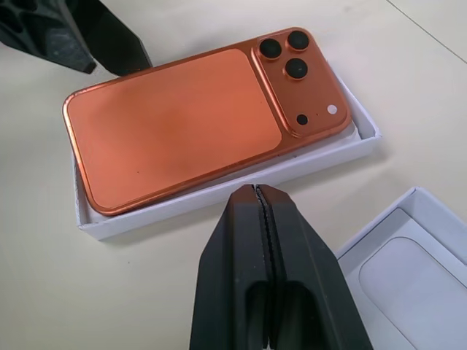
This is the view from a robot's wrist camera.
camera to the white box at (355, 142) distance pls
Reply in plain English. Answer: In camera coordinates, the white box at (355, 142) has a depth of 17.9cm.
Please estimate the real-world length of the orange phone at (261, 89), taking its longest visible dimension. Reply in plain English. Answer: The overall length of the orange phone at (261, 89) works out to 16.9cm.
